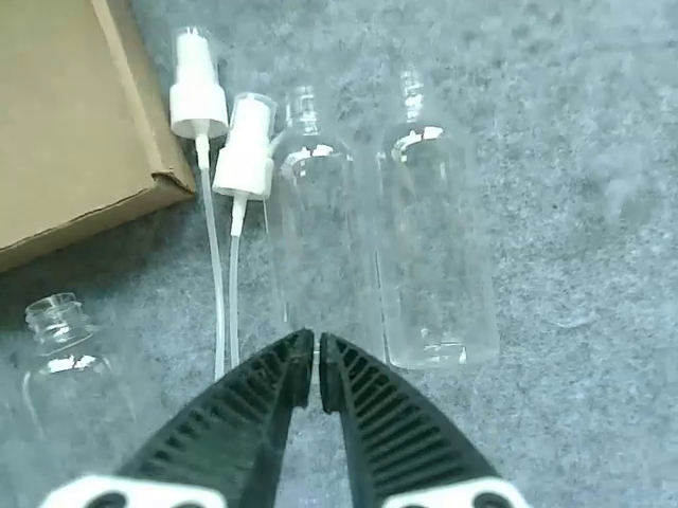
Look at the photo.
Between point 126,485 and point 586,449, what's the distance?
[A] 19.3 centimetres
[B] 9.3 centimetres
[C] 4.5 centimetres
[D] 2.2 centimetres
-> A
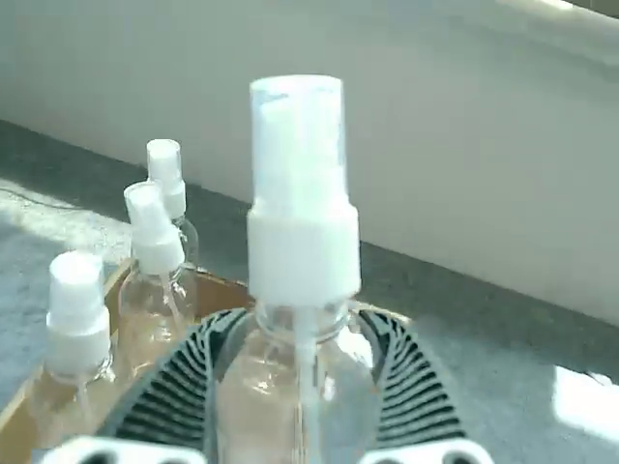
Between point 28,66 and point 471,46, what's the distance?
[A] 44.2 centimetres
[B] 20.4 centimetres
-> A
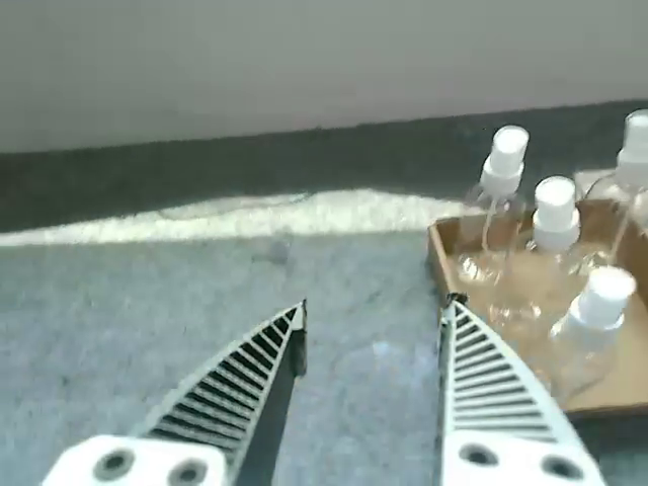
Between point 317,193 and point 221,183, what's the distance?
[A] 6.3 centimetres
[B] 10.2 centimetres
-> B
